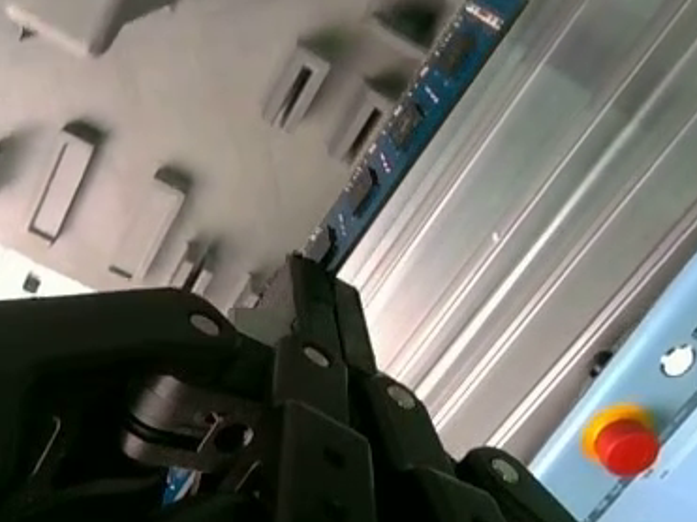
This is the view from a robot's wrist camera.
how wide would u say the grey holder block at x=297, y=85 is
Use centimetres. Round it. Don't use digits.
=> Two centimetres.
